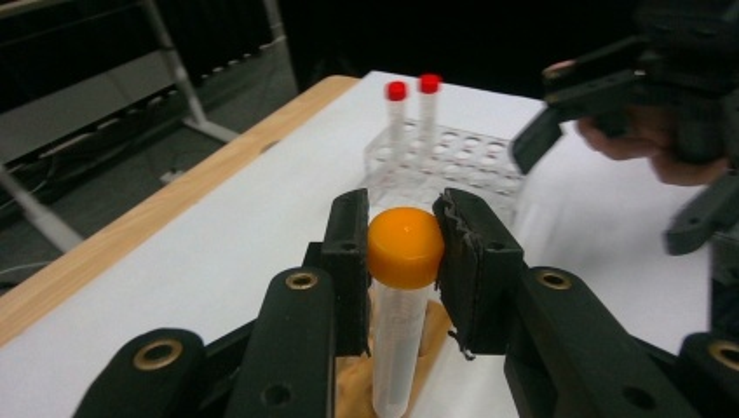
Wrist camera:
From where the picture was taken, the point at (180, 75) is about 65in away.
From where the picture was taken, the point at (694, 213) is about 7in away.
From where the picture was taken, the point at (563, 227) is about 15in away.
